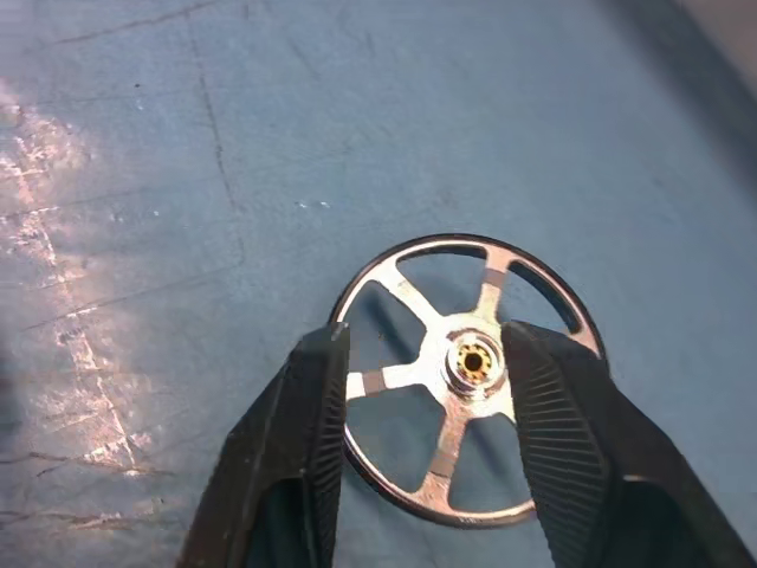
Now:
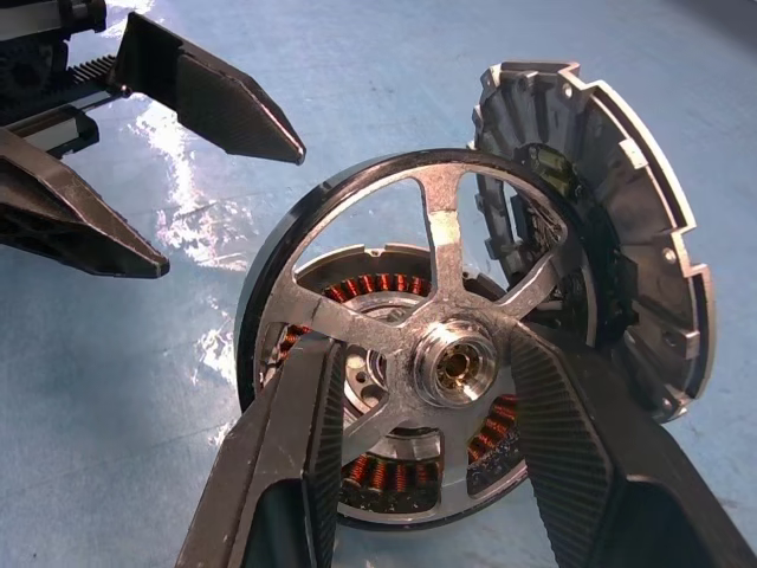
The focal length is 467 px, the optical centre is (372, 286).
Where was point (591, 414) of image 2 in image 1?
on the gripper
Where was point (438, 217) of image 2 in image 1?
moved
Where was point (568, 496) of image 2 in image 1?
on the gripper
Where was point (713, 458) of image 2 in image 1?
hidden
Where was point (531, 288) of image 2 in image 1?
moved
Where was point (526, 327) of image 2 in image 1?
on the gripper
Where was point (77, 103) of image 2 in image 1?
out of view
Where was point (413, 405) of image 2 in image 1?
moved
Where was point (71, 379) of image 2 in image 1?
out of view
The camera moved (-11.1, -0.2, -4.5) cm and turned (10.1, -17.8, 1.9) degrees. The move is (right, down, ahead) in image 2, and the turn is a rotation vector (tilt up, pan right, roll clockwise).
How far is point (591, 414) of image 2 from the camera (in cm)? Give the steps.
Same point in image 1: it moves with the camera, so can't triangulate
Depth ≈ 6.5 cm
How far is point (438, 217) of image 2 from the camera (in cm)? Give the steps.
Same point in image 1: it moved, so can't triangulate
Depth ≈ 8.5 cm
